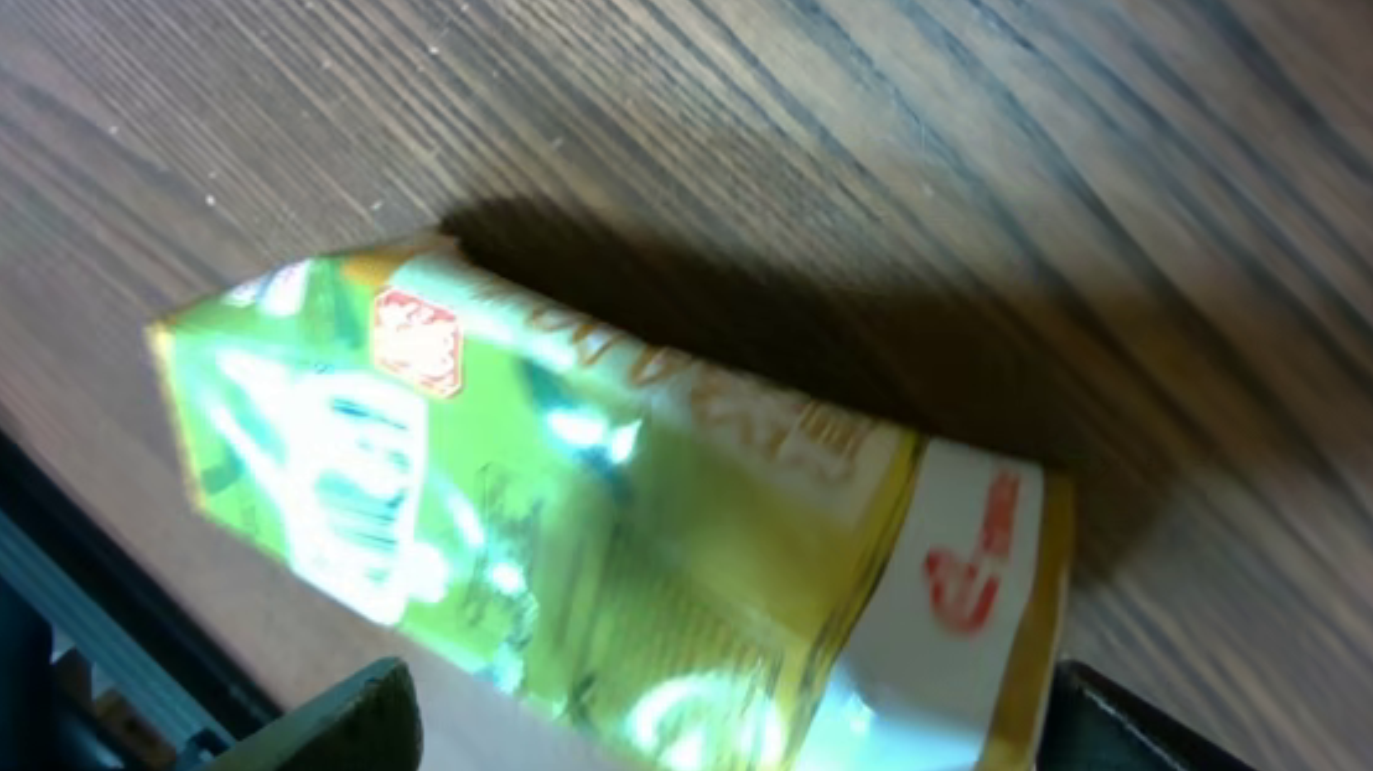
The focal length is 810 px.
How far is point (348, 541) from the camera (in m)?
0.126
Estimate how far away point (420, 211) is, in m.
0.158
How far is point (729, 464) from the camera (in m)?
0.099
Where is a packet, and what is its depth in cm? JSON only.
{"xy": [744, 573], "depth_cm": 9.3}
